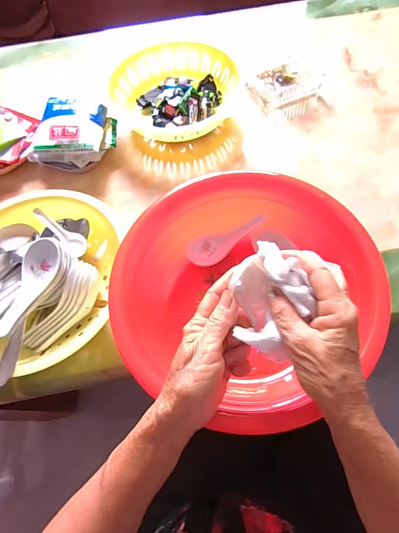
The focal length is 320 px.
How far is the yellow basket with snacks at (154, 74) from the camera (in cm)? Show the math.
Opposite edges: (108, 83), (238, 83)
Real size ≈ 24.2 cm
Size in pixels = 238 - 108 = 130 px
Depth = focal length × real size / size in pixels = 320 × 24.2 / 130 = 59.6 cm
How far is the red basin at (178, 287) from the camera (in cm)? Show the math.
Opposite edges: (109, 303), (391, 303)
Real size ≈ 35.3 cm
Size in pixels = 391 - 109 = 282 px
Depth = focal length × real size / size in pixels = 320 × 35.3 / 282 = 40.1 cm
